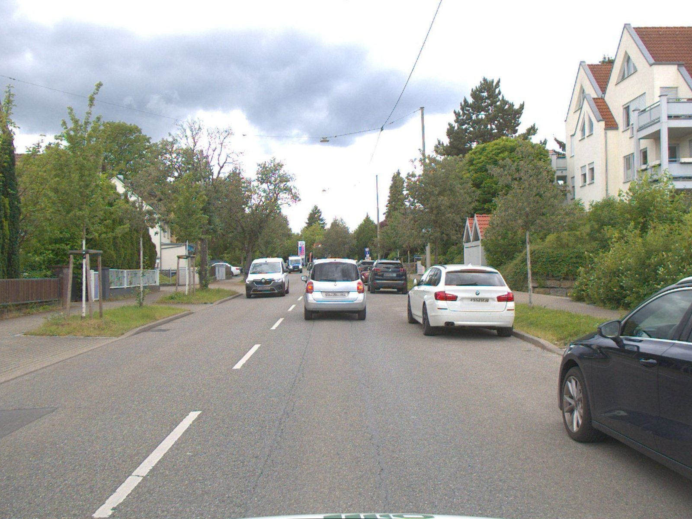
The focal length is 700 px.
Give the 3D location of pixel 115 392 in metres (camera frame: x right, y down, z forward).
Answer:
(-2.94, 1.62, 8.92)

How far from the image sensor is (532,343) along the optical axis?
1371 centimetres

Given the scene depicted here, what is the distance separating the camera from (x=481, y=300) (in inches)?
554

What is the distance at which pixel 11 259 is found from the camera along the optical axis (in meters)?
21.0

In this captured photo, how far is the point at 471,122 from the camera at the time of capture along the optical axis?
211 feet

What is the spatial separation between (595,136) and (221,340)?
32094 mm

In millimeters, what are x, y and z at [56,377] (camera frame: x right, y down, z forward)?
(-4320, 1682, 10400)

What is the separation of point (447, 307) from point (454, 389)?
569 centimetres

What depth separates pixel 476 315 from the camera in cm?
1397

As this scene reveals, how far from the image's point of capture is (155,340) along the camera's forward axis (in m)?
15.2

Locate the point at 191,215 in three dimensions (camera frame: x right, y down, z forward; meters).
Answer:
(-6.55, -1.79, 29.57)

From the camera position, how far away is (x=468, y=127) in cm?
6453

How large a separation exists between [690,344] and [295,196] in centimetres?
4915

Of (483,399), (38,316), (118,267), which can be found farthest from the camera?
(118,267)

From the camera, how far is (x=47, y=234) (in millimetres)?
23177

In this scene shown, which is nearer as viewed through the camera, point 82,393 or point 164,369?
point 82,393

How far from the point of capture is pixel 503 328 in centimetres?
1505

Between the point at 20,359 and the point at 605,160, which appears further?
the point at 605,160

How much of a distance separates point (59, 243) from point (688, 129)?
28.4m

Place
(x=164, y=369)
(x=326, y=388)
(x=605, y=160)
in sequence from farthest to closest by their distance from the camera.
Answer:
1. (x=605, y=160)
2. (x=164, y=369)
3. (x=326, y=388)

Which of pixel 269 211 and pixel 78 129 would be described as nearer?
pixel 78 129

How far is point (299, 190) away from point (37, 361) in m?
41.3

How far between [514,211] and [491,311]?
5.91 m
